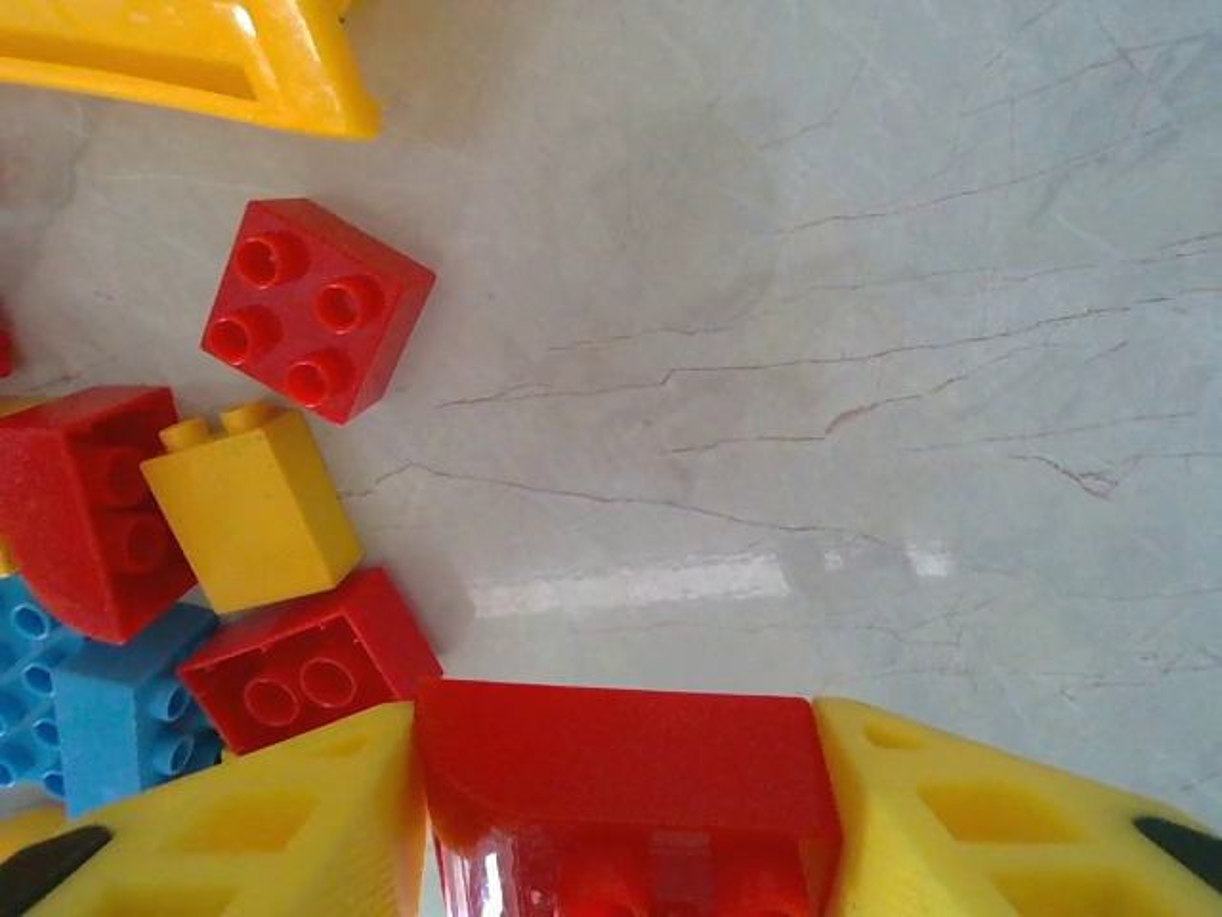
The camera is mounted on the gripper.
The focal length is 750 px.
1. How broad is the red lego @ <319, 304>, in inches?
~1.3 inches.
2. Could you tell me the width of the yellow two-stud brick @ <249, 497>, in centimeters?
~3.5 centimeters.
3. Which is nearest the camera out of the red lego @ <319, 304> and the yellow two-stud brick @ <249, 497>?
The red lego.
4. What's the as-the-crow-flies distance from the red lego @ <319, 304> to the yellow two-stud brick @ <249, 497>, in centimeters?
~5.0 centimeters.
